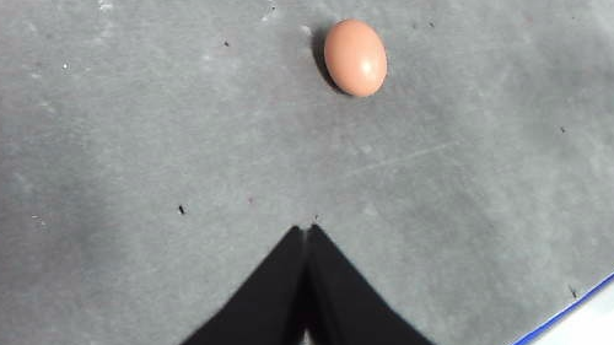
> need width of the egg at (355, 57)
Around 46 mm, I'd say.
> Along the viewing direction, how far away is the egg at (355, 57)?
395 mm.
